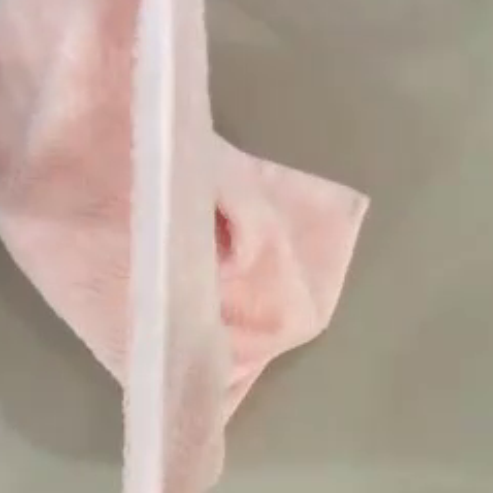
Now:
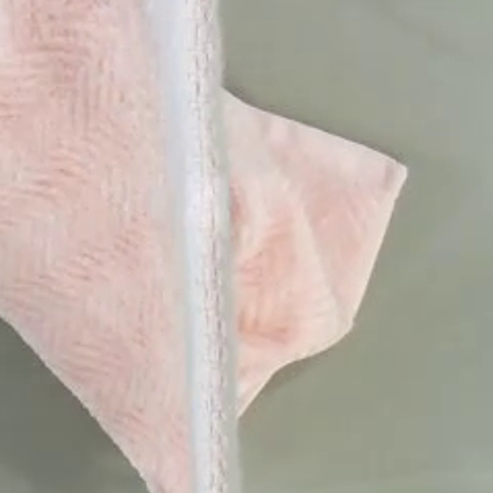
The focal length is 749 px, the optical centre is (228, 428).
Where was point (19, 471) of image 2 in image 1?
[69, 443]
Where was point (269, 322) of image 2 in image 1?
[260, 315]
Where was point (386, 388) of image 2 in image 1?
[359, 371]
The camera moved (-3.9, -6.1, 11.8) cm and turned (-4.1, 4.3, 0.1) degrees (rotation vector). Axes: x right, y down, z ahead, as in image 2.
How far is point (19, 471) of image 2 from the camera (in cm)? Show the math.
Match in image 1: (69, 443)
Lens distortion: too large to triangulate
Depth by eye ≈ 50.0 cm
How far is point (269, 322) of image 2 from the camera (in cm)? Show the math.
Match in image 1: (260, 315)
Lens distortion: small
With the camera's turn undone = (260, 315) rotated by (4.1, -4.3, -0.1) degrees = (204, 260)
Disparity in x = 204 - 269 = -65 px
Pixels from centre = 204 - 228 = -24 px
Depth = (focal length · move right - pixels from centre · move ahead) / disparity = (749 · (-3.9) - (-24) · 11.8) / (-65) = (-2921.1 - (-283.2)) / (-65) = -2637.9 / (-65) = 40.6 cm
